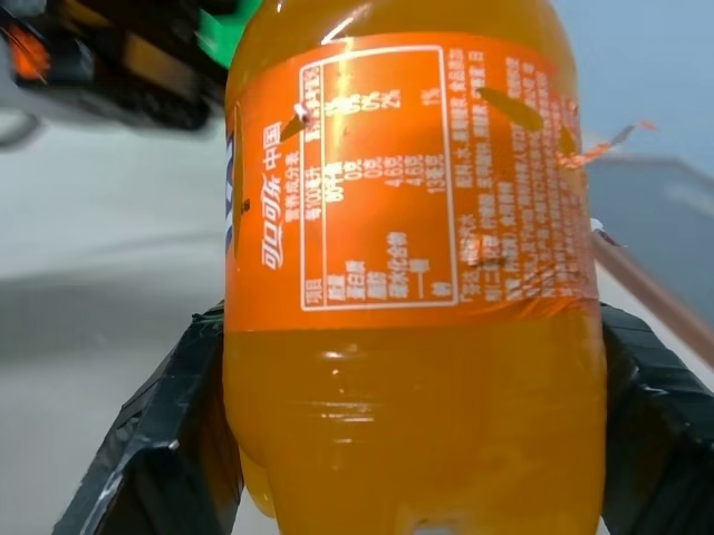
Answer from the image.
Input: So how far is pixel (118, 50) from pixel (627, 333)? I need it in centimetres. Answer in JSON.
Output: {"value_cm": 11.1}
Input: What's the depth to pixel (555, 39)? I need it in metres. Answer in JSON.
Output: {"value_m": 0.064}
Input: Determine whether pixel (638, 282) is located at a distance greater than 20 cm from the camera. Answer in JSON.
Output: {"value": true}
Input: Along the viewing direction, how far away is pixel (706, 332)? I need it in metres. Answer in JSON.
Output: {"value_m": 0.291}
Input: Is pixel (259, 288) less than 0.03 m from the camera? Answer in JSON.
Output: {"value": false}
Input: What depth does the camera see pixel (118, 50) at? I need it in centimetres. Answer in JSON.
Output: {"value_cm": 9.1}
